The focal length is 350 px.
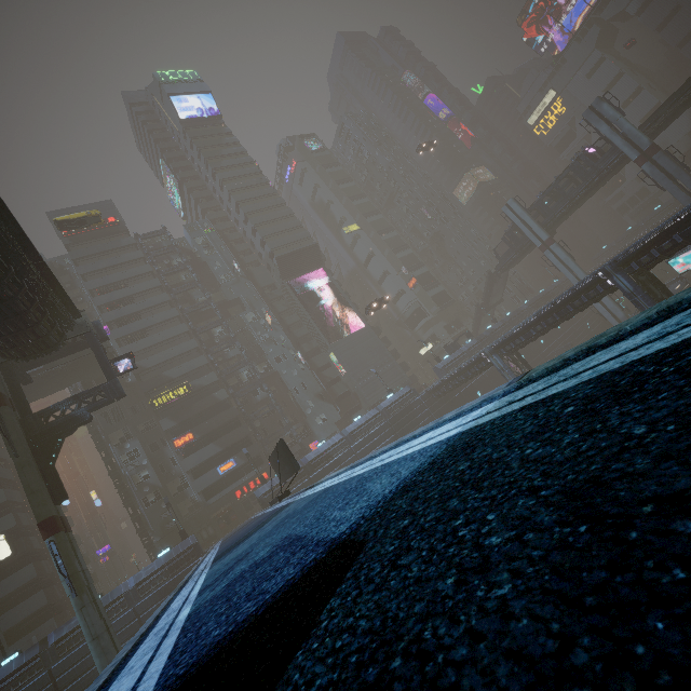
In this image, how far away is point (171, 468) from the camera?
45.4 m

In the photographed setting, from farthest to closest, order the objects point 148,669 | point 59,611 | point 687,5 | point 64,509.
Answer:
point 687,5 > point 64,509 > point 59,611 > point 148,669

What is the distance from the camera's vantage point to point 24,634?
35.3 meters

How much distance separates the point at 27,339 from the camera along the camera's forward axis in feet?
66.1

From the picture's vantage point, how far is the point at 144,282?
173ft

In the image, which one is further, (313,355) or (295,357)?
(313,355)

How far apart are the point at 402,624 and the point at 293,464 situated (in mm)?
20417

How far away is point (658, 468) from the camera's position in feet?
2.97

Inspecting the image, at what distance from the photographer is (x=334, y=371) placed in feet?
198

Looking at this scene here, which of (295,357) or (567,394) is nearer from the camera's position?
(567,394)

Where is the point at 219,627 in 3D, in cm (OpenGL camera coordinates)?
(-88, -198, -243)

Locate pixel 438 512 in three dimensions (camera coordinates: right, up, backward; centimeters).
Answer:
(45, -80, -167)

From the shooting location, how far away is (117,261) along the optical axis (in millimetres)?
53000

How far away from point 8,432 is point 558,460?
99.3 feet

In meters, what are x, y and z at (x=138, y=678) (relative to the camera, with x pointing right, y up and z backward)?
(-1.58, -2.55, -2.65)

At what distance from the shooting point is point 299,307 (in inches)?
2413

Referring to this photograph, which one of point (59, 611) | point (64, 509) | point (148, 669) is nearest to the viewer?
point (148, 669)

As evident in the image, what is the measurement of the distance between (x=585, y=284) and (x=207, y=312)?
2057 inches

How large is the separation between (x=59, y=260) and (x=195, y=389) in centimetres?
3090

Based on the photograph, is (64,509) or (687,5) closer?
(64,509)

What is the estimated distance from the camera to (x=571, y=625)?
0.66 metres

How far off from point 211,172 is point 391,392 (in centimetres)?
5452

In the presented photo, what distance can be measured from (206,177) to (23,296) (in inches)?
2409
